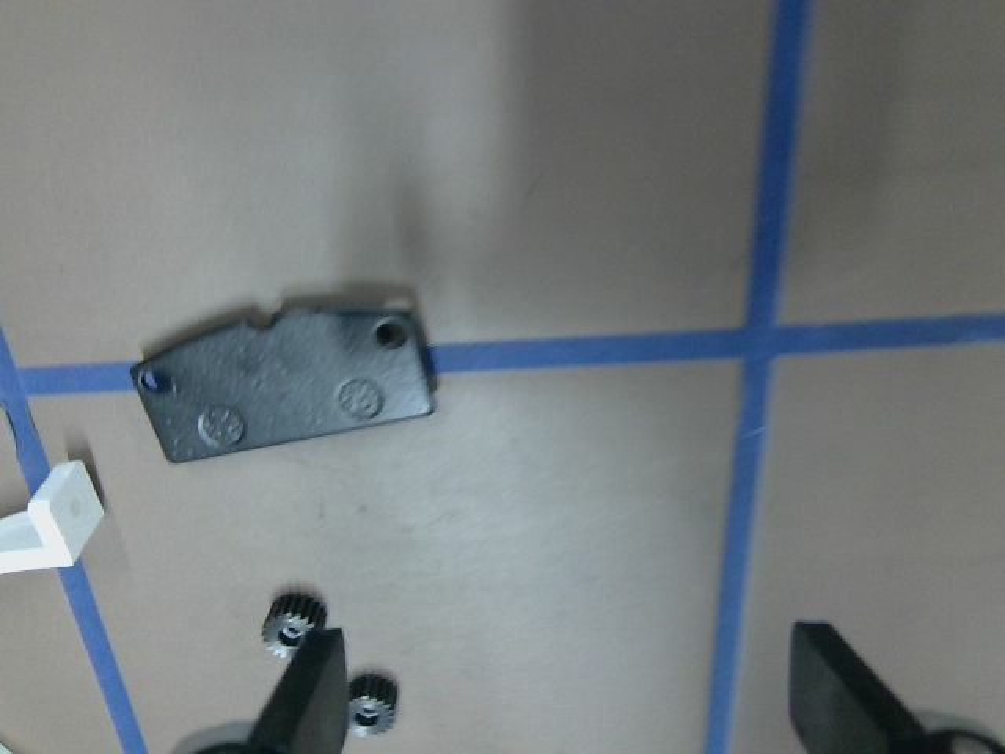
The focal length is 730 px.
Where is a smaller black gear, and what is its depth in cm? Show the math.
Location: (299, 613)
Edge pixels: (265, 643), (316, 599)
Size in the image = √((316 − 265)² + (643 − 599)²) = 67 px
Physical size ≈ 2.3 cm
Depth = focal length × physical size / size in the image = 730 × 2.3 / 67 = 25.1 cm
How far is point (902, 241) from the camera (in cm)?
21.6
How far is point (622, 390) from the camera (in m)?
0.235
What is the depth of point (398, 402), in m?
0.224
